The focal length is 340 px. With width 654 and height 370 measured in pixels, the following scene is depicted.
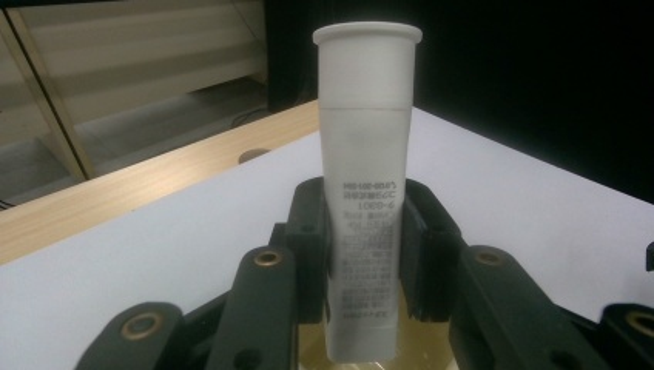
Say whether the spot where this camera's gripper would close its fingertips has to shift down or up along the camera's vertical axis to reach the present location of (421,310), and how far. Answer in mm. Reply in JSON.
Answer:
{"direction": "down", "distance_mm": 22}

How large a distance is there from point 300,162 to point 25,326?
0.261 m

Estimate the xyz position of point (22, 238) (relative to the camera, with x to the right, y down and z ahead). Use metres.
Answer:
(-0.273, 0.047, 0.298)

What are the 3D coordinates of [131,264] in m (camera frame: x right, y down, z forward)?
(-0.152, 0.061, 0.258)

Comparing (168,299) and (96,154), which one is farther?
(96,154)

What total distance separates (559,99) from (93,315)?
0.783 meters

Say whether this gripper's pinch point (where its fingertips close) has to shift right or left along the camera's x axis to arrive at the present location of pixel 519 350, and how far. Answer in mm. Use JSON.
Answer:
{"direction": "right", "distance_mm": 18}

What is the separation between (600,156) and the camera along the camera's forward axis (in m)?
0.639

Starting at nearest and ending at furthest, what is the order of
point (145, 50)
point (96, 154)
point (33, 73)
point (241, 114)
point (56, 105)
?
1. point (33, 73)
2. point (56, 105)
3. point (145, 50)
4. point (96, 154)
5. point (241, 114)

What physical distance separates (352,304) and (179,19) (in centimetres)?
154.6

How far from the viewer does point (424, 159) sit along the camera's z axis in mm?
405

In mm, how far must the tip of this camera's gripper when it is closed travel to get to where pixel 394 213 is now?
27

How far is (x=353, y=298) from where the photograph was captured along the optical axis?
0.296 ft

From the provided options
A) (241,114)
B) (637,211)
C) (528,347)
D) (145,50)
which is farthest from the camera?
(241,114)

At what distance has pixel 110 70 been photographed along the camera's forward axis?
122.7 centimetres

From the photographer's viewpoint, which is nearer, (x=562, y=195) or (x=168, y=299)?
(x=168, y=299)

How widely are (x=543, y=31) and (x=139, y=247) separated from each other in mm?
737

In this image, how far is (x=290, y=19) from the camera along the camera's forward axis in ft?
4.405

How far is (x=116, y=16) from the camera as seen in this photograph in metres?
1.170

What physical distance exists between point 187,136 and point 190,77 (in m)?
0.289

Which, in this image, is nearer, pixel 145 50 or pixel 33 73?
pixel 33 73

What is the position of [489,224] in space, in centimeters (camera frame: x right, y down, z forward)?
(15.6, 3.8, 32.2)

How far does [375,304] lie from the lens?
3.57 inches

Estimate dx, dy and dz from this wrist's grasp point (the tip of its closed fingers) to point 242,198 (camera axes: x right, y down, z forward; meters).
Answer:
(-0.092, 0.005, 0.214)

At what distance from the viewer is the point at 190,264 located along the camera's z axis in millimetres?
262

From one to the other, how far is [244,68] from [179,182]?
1452 millimetres

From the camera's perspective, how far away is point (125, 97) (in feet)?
4.298
